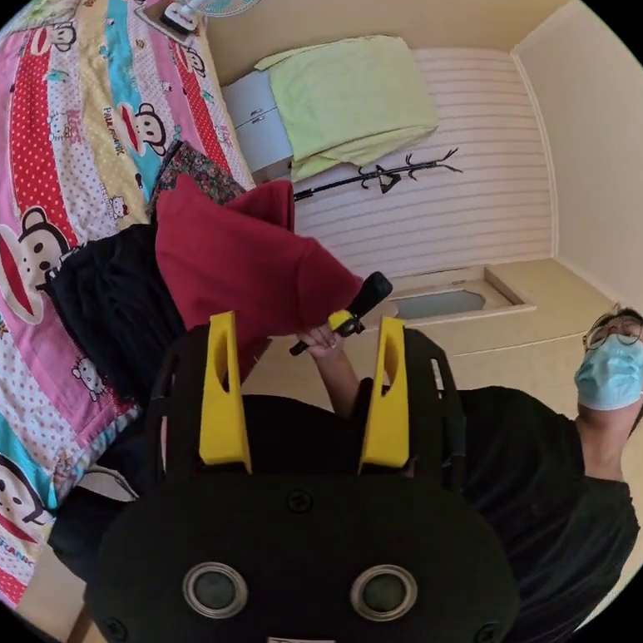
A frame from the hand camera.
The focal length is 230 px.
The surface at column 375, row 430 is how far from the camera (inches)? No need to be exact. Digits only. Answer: 3
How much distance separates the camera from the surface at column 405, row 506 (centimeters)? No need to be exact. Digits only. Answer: 5
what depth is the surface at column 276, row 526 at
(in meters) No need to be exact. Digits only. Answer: 0.04
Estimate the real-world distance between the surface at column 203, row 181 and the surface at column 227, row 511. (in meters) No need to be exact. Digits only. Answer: 0.98
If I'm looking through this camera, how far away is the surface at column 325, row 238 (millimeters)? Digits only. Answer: 2248
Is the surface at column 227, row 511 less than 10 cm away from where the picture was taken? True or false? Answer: true
